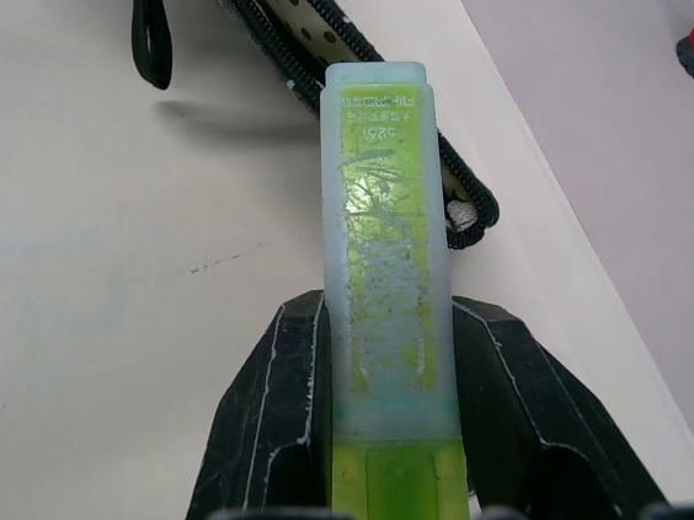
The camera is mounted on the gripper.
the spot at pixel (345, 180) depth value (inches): 3.8
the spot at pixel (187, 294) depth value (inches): 6.8
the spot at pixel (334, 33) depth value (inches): 5.5
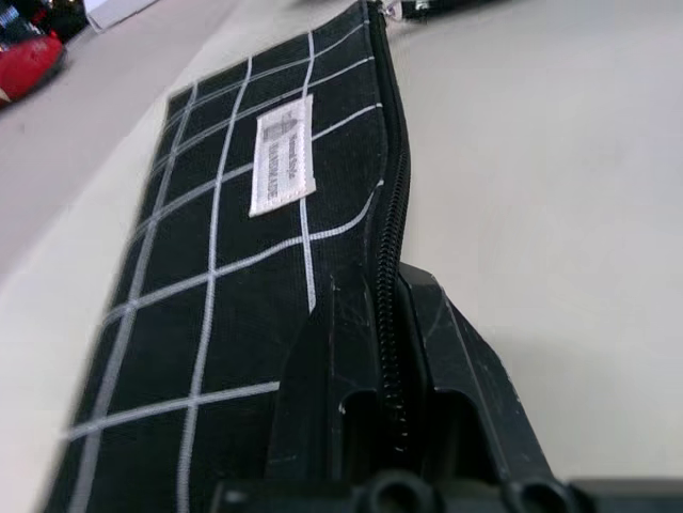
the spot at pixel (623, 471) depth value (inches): 3.3
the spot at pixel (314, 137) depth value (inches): 5.9
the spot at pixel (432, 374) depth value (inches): 2.4
